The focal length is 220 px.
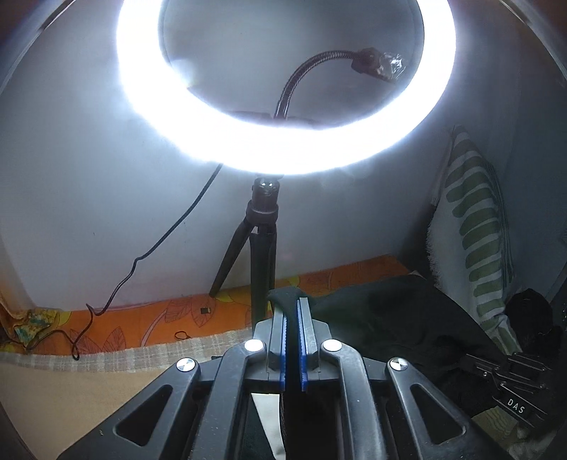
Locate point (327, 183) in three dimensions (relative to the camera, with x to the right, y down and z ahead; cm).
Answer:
(6.2, -8.8, 30.8)

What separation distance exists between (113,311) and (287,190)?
318mm

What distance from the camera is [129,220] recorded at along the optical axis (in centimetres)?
19.6

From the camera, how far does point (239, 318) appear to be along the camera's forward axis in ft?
0.975

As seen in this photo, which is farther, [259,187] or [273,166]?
[259,187]

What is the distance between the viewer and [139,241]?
21.5 centimetres

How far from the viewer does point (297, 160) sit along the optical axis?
0.543ft

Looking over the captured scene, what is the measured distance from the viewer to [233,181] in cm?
22.3

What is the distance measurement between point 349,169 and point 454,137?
14.40 inches

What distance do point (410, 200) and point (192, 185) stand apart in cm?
45.4

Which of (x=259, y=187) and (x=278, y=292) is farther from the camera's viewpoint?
(x=259, y=187)

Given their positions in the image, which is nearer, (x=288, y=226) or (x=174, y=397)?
(x=174, y=397)

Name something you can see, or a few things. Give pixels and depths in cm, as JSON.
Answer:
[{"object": "black tripod", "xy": [260, 247], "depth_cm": 22.2}]

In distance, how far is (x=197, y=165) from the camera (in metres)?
0.196

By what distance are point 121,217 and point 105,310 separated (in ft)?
0.545

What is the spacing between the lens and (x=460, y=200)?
0.390 meters

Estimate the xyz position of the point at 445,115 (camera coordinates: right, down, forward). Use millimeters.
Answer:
(366, -291, 328)

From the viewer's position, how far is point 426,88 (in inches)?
4.49
